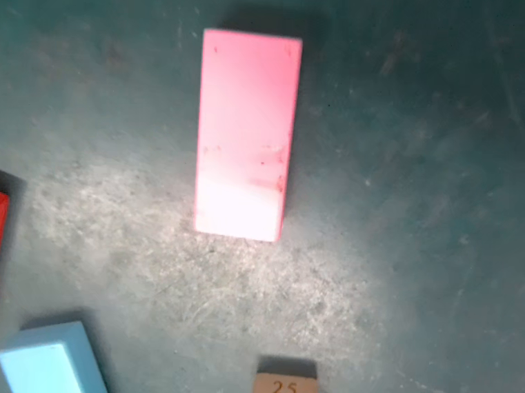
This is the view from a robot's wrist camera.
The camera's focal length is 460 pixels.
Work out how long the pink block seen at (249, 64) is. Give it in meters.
Roughly 0.059 m.
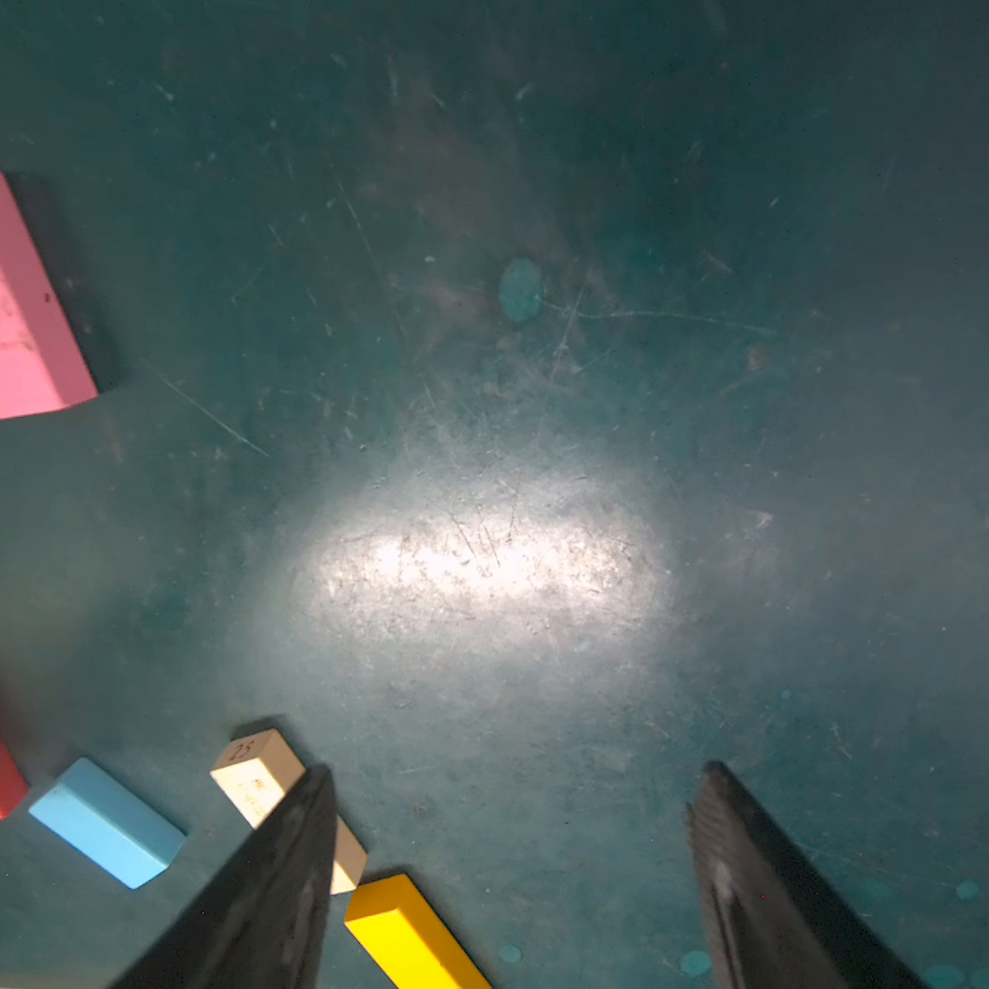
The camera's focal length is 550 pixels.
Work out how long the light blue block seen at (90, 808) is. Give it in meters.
Roughly 0.059 m.
